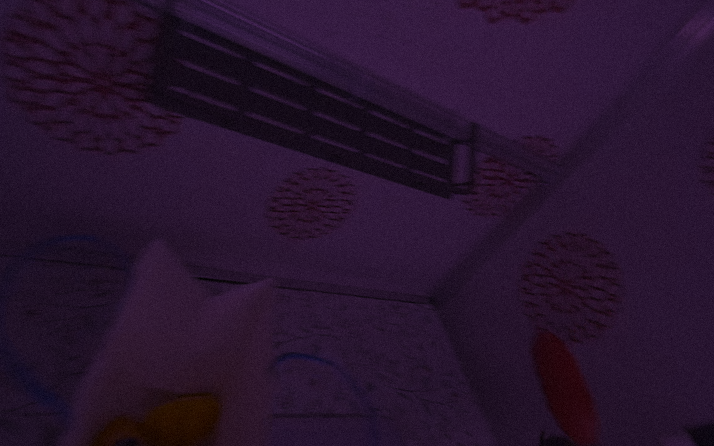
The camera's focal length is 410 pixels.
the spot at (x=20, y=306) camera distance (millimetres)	541
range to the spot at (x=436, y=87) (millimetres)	653
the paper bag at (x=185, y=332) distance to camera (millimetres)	438
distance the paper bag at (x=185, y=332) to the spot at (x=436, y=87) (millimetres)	485
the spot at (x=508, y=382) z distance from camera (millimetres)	912
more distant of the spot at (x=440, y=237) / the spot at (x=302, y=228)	spot at (x=440, y=237)
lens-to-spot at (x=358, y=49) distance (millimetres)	570
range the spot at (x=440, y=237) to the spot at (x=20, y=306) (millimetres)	759
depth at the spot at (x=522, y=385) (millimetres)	882
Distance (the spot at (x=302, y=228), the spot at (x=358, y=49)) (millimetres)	343
